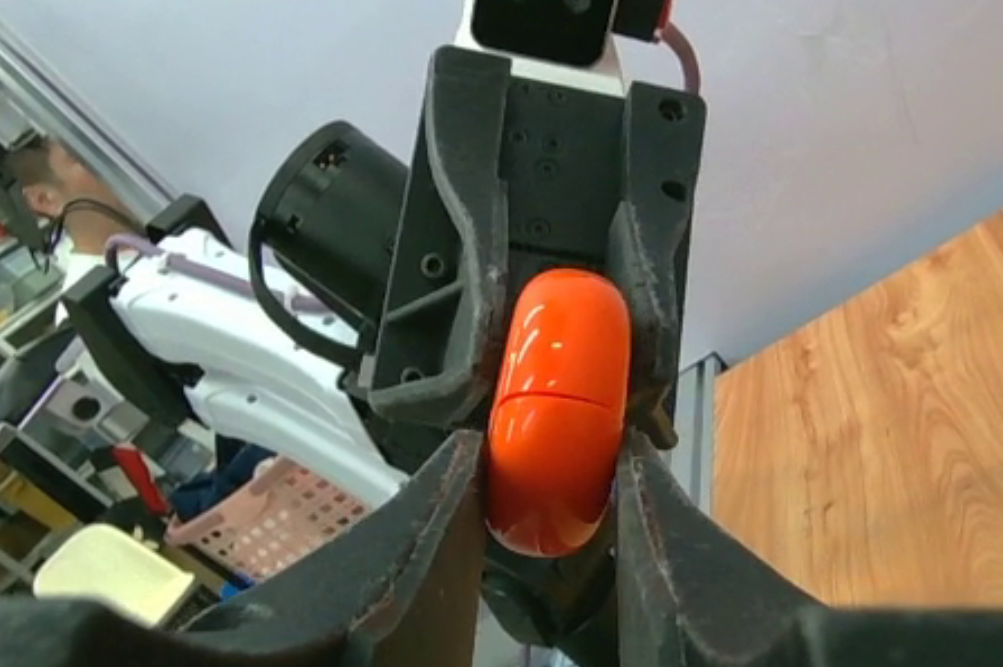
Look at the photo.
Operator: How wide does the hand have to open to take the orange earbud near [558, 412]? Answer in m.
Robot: Something like 0.020m.
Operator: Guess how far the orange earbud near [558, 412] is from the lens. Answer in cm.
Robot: It's about 12.9cm away.
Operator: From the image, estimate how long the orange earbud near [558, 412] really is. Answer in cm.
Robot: 4.6cm or so.
